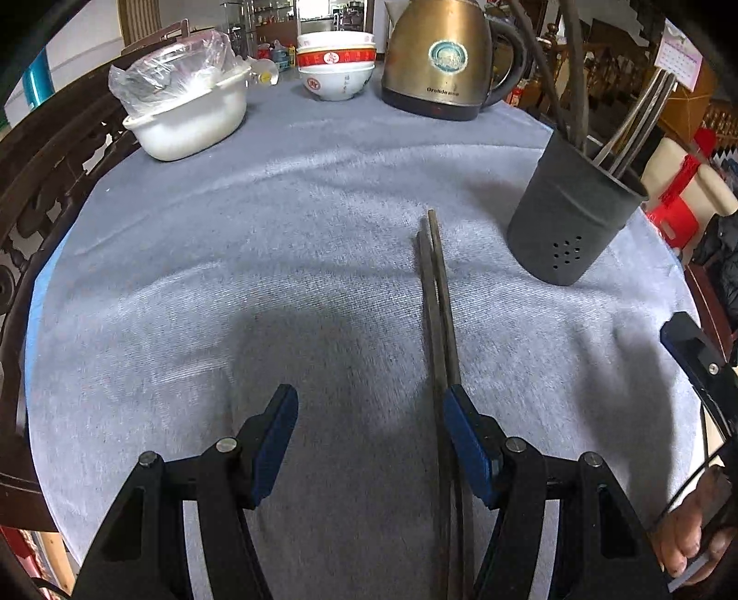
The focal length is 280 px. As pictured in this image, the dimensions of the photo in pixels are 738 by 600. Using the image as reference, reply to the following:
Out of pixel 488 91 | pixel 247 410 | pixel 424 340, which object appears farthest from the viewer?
pixel 488 91

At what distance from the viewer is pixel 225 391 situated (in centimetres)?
13.5

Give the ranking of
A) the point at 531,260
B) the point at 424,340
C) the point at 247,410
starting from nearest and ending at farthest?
the point at 247,410, the point at 424,340, the point at 531,260

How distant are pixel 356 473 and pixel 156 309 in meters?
0.17

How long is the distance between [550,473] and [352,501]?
9.0 cm

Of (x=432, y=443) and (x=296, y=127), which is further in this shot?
(x=296, y=127)

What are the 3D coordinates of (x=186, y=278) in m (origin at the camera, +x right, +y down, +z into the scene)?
(-0.127, -0.027, 0.167)

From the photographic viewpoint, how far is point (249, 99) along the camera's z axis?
0.35 m

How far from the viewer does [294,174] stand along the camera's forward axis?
0.737 feet

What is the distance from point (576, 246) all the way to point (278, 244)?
0.20 m

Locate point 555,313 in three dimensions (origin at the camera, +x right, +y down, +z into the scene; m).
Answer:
(0.130, -0.002, 0.167)

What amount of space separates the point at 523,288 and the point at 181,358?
0.23 metres

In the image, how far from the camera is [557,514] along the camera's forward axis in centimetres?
10.5

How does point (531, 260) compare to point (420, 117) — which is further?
point (420, 117)

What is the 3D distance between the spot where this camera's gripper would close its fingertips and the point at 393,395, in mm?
17

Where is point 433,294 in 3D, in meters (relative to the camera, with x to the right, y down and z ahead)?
(0.039, -0.013, 0.167)

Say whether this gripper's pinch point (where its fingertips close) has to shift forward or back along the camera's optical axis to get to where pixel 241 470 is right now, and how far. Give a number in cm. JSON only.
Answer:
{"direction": "back", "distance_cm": 6.1}

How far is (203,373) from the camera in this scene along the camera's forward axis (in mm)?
138

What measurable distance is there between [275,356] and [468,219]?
6.83 inches

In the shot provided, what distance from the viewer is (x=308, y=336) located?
15.3cm

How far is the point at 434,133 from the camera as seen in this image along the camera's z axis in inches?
11.16

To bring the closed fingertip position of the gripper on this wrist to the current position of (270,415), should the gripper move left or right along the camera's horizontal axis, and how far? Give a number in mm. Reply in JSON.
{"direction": "left", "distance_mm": 36}

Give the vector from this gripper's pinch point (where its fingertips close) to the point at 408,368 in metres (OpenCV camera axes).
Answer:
(0.022, -0.008, 0.016)

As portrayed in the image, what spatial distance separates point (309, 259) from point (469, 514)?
177mm

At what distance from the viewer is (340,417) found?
0.13m

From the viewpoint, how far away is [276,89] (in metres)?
0.37

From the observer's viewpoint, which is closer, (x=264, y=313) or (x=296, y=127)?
(x=264, y=313)
